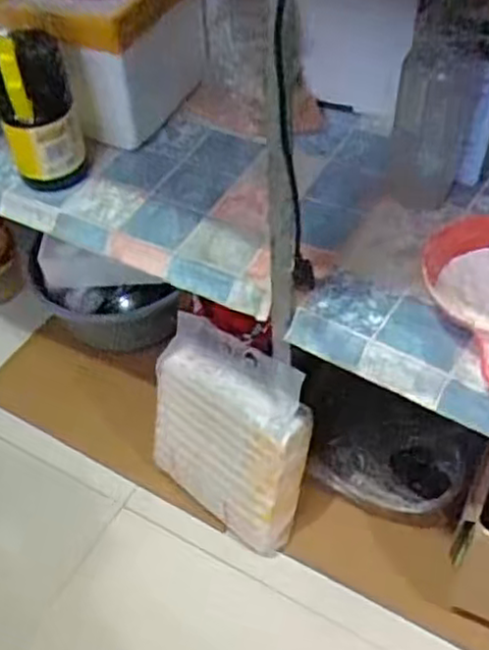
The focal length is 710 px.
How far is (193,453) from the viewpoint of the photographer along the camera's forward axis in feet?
3.695

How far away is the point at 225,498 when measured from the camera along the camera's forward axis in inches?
43.69

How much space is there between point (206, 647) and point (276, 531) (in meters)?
0.206

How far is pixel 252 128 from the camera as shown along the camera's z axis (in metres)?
1.136

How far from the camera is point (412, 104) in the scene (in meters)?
0.955

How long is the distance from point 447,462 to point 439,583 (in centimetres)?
18.4

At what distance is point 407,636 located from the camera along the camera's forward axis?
103.6 cm

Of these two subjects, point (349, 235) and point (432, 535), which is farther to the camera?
point (432, 535)

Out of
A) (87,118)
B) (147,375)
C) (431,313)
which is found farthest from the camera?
(147,375)

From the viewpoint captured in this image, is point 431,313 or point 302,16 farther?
point 302,16

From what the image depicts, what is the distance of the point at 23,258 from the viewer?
1397mm

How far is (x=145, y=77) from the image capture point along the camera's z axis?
107.5cm

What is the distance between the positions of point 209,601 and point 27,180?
0.701 m

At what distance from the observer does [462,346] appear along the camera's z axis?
847 mm

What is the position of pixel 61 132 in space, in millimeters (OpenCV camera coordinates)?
(-254, -265, 1007)

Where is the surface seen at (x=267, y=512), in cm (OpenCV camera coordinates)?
(3.5, 28.6, 107.2)

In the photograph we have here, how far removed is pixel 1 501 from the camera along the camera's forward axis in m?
1.239

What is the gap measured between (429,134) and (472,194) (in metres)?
0.105

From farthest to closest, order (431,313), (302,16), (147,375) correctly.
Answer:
(147,375) → (302,16) → (431,313)

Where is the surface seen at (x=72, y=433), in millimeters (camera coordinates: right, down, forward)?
(-319, 202, 1299)

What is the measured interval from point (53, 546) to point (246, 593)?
1.139 feet

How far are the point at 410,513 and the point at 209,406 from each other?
364mm
